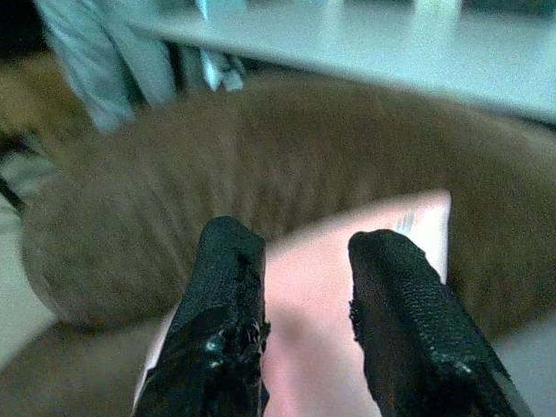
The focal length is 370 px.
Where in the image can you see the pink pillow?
[307, 311]

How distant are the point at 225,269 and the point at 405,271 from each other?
0.116ft

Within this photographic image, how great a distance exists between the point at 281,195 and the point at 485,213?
22.9 centimetres

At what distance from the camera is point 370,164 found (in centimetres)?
41.8

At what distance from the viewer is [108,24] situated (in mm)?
1139

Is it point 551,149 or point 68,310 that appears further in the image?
point 68,310

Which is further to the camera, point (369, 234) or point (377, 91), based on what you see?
point (377, 91)

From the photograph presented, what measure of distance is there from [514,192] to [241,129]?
31.9 cm

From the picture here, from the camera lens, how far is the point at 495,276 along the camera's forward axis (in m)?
0.335

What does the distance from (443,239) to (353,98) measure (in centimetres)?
19.9

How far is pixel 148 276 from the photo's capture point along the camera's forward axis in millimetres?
541

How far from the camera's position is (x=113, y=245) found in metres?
0.506

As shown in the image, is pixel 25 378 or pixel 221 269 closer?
pixel 221 269

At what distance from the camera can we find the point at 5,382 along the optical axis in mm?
499

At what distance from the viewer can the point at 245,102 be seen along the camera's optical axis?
19.26 inches

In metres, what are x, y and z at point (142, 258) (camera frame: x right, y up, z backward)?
(-0.193, -0.073, -0.526)

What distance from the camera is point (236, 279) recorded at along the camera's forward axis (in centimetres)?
6.9

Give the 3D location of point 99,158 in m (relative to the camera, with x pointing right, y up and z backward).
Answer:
(-0.235, 0.066, -0.484)
